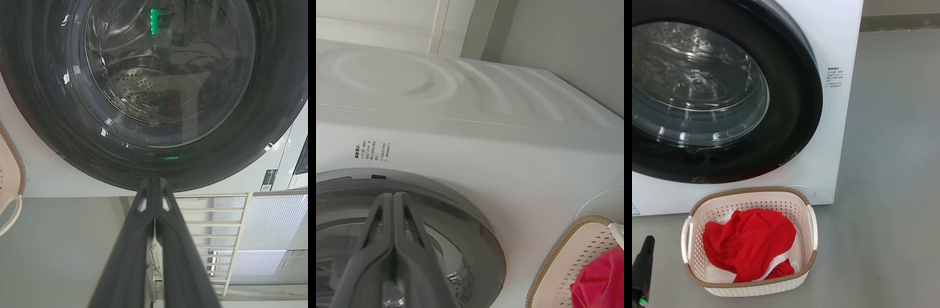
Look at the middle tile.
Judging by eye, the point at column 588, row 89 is 84.3 centimeters from the camera.
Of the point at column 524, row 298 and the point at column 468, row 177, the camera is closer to the point at column 468, row 177.
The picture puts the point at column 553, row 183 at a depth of 47.9 centimeters.
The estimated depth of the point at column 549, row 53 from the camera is 103.8 centimeters.
